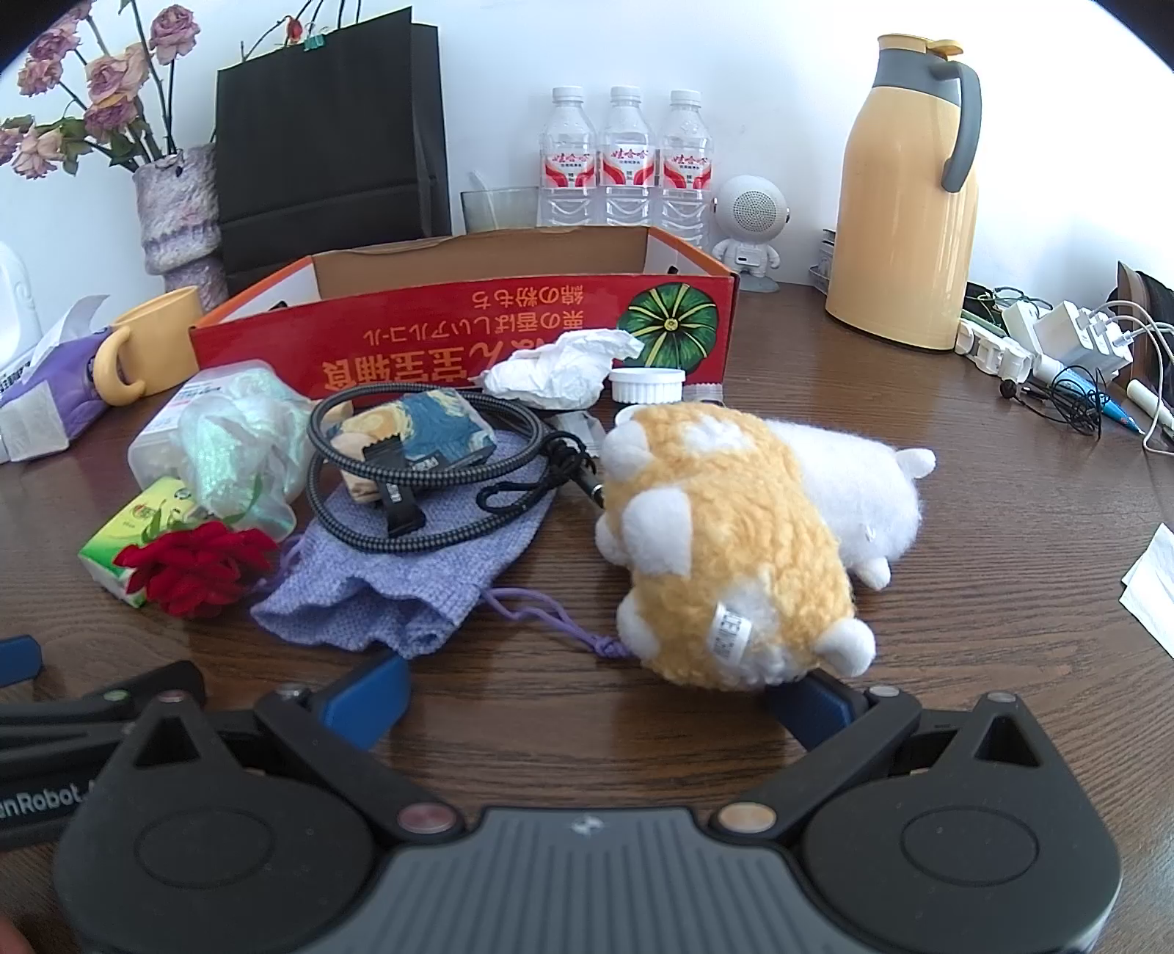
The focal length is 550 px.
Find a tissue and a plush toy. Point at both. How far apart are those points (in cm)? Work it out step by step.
Tissue: pixel (560, 376), depth ~ 25.5 cm
Plush toy: pixel (739, 597), depth ~ 10.2 cm
Offset in the image plane ~ 9.7 cm
Depth offset = 25.5 - 10.2 = 15.3 cm
Total distance = sqrt(offset in the image plane**2 + depth offset**2) = sqrt(9.7**2 + 15.3**2) = 18.1 cm
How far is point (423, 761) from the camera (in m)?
0.14
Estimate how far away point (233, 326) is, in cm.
25.4
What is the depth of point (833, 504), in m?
0.15
